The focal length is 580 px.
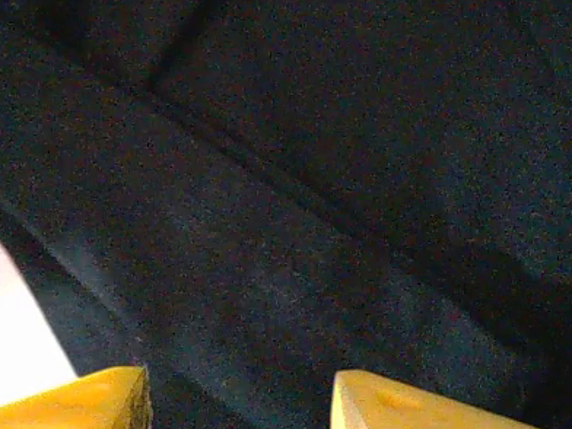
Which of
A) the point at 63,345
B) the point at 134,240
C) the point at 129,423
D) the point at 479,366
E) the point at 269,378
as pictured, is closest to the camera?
the point at 129,423

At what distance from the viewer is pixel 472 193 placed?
0.132 m

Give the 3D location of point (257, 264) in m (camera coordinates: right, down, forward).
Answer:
(-0.007, 0.012, 0.144)

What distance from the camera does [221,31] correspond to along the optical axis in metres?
0.169

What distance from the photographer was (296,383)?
13.8cm

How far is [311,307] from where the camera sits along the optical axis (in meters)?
0.137

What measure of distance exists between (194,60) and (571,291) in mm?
117

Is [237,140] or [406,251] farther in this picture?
[237,140]

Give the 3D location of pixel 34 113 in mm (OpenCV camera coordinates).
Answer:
(-82, -33, 179)

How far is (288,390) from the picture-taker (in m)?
0.138

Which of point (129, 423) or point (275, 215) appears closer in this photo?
point (129, 423)

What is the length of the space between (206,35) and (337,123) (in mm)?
53

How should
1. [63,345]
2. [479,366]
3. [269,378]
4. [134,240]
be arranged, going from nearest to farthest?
[479,366] < [269,378] < [134,240] < [63,345]

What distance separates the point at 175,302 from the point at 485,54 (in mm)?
98

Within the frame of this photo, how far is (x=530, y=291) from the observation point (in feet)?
0.413

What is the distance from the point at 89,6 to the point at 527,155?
14.9 cm

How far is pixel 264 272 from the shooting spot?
0.143 metres

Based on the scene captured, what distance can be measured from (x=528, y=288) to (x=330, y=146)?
5.7cm

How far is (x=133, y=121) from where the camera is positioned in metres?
0.166

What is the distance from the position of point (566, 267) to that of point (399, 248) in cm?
3.4

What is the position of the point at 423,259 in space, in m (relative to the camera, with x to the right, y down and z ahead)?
(0.031, 0.010, 0.135)

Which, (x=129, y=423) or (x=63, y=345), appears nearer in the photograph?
(x=129, y=423)

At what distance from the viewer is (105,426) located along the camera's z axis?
2.74 inches
